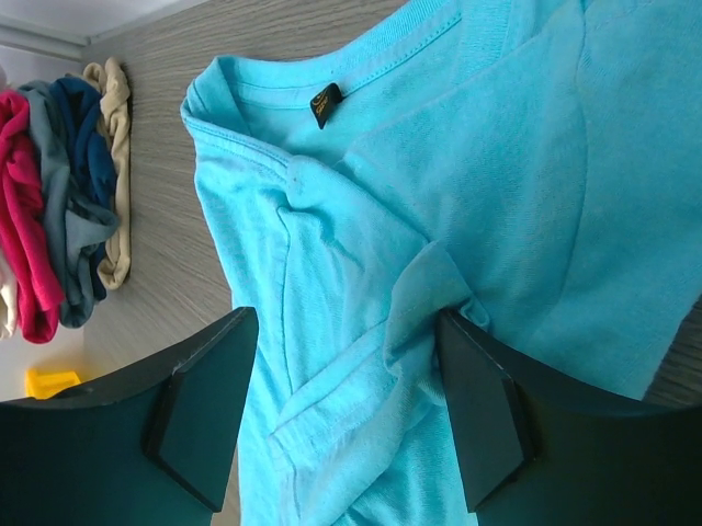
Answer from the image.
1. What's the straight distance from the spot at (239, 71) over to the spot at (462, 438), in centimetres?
21cm
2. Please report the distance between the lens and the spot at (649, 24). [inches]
4in
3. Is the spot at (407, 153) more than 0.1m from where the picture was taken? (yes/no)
Yes
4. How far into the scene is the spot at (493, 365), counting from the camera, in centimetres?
9cm
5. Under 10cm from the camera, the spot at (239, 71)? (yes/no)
No
